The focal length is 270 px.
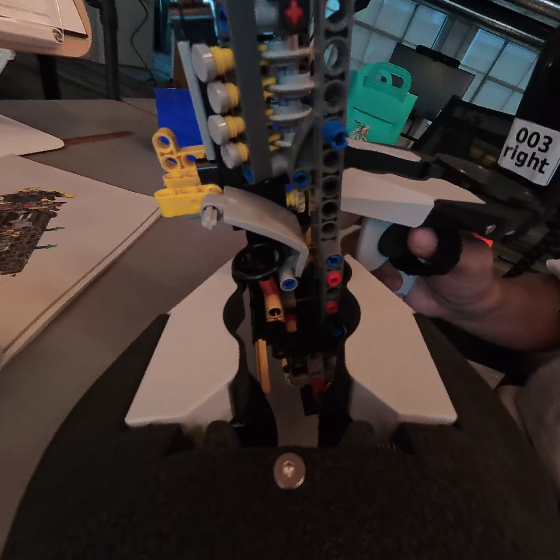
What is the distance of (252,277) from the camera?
11.0 centimetres

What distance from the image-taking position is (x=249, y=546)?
0.137ft

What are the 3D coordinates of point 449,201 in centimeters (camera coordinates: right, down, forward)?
(8.2, -3.8, 12.6)

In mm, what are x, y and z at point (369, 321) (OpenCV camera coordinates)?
(30, 13, 88)

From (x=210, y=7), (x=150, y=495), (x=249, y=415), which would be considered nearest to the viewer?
(x=150, y=495)

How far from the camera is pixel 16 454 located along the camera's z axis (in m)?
0.152

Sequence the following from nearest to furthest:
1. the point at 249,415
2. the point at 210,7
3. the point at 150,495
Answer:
the point at 150,495 → the point at 210,7 → the point at 249,415

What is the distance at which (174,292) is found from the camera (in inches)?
10.49

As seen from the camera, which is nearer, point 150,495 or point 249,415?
point 150,495

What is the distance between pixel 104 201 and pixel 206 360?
34.6 centimetres

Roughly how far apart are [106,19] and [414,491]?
0.879 meters

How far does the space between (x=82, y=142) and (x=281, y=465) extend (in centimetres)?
56.6

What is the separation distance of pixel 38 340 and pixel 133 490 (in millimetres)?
205

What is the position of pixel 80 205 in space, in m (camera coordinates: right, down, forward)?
(-0.224, -0.086, 0.326)

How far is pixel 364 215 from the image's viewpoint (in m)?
0.139

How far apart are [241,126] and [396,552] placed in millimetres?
102

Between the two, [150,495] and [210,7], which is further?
[210,7]

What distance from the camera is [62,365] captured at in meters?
0.191

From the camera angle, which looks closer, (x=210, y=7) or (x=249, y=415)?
(x=210, y=7)

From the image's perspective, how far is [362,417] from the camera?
0.071m

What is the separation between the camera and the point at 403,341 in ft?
0.262

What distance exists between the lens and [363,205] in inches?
4.85

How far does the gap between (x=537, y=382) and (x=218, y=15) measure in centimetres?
39.0
